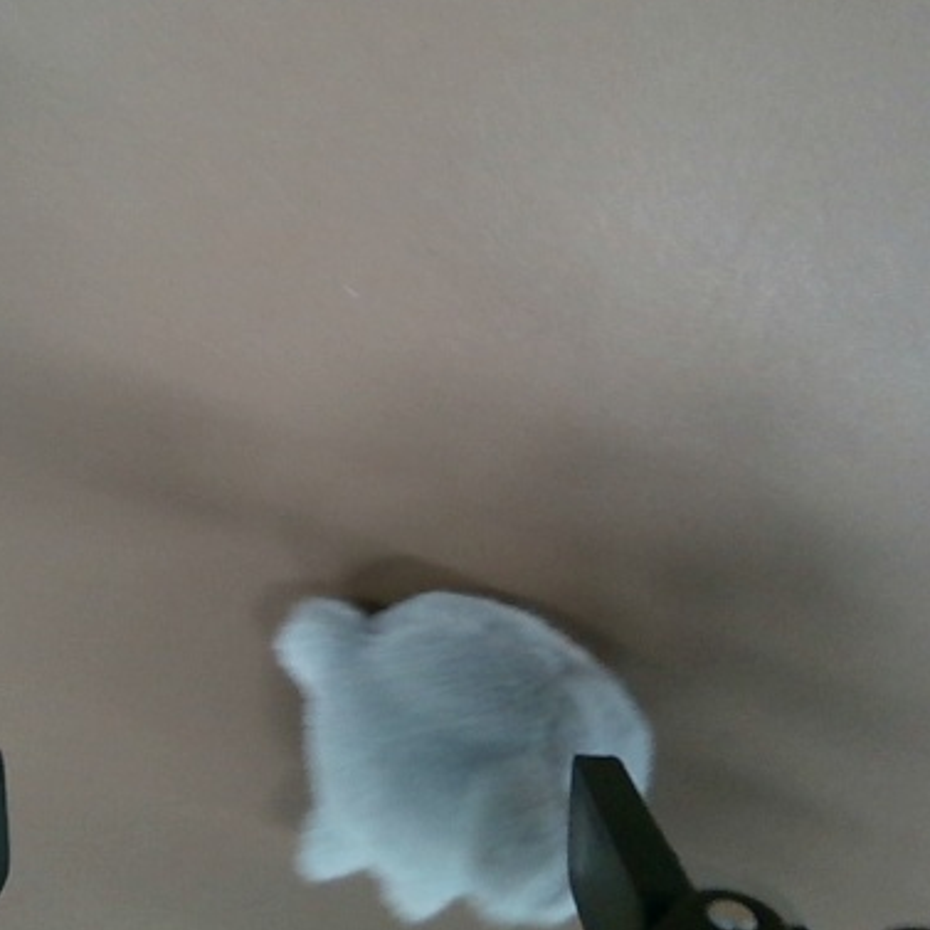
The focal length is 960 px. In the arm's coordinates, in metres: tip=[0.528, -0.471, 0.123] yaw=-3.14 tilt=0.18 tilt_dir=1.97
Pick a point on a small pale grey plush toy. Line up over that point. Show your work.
Small pale grey plush toy: pixel (452, 706)
Going straight down, the gripper lands at: (283, 550)
Offset right in the picture ~ 0.045 m
Offset up in the picture ~ -0.036 m
Picture right, in the arm's axes = (cos(yaw), sin(yaw)) = (cos(-3.14), sin(-3.14)) = (-1.000, -0.002)
Picture up, in the arm's axes = (-sin(yaw), cos(yaw)) = (0.002, -1.000)
Move = offset right * picture right + offset up * picture up = 0.045 * (-1.000, -0.002) + (-0.036) * (0.002, -1.000) = (-0.045, 0.036) m
Goal = tip + move = (0.528, -0.471) + (-0.045, 0.036) = (0.483, -0.435) m
Length of the move = sqrt((-0.045)**2 + 0.036**2) = 0.058 m
Lined up already (within 0.02 m)? 0.058 >= 0.02, so no
